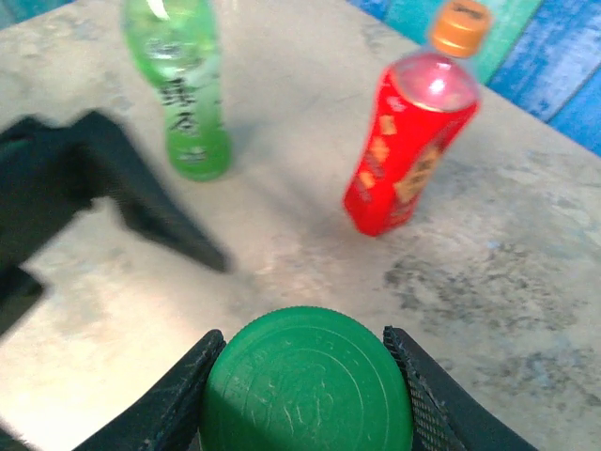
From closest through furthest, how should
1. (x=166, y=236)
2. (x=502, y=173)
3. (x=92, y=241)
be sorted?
(x=166, y=236) → (x=92, y=241) → (x=502, y=173)

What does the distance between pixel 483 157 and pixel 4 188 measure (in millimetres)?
457

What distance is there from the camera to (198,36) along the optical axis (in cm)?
25.8

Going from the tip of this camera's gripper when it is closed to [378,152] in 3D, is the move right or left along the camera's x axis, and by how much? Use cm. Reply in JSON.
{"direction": "right", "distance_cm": 5.9}

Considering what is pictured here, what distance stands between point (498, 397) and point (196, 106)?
1.169ft

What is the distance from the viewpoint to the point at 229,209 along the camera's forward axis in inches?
15.05

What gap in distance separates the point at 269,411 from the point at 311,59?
0.510 meters

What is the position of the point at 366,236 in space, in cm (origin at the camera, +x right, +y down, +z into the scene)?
(6.8, 1.3, 37.8)

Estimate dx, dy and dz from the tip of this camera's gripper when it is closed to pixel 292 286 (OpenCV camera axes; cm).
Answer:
(-0.9, 2.6, 25.2)

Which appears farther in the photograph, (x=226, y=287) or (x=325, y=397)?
(x=226, y=287)

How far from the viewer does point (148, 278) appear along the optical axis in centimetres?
34.0

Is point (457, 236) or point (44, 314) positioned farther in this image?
point (457, 236)

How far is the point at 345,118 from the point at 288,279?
0.725ft

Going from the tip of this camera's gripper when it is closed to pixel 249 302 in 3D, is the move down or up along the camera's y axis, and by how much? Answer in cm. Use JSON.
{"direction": "down", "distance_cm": 3.9}

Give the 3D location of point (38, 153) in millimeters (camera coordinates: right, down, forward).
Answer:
(-101, -27, 141)

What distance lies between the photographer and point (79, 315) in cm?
31.9

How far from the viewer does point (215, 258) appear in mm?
160

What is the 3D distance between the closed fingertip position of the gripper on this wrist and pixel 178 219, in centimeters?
8.5

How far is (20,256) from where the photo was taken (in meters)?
0.156

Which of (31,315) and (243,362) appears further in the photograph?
(31,315)

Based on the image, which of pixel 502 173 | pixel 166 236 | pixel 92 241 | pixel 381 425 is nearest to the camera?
pixel 381 425

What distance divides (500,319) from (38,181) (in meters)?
0.372

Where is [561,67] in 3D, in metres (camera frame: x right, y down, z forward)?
(0.319, -0.191, 0.445)

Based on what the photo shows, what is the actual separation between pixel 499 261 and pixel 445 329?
0.324ft

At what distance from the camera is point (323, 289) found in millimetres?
348

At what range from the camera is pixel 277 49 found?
51.0 centimetres

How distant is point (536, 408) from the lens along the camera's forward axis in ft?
1.019
